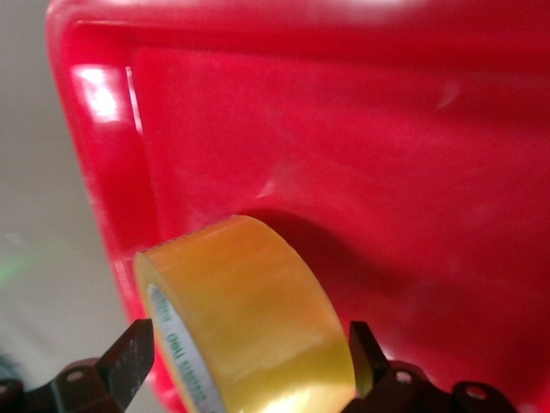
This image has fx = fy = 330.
For alignment with the tape, how much vertical motion in the tool frame does the gripper need, in m? Tell me briefly.

Approximately 0.030 m up.

From the wrist camera view, how far is the tray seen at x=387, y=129 from the fingertips, in m? Tell me briefly.

Something like 0.111 m.

camera to the tape distance pls
Report lengths in m. Tell me briefly.

0.121 m from the camera.

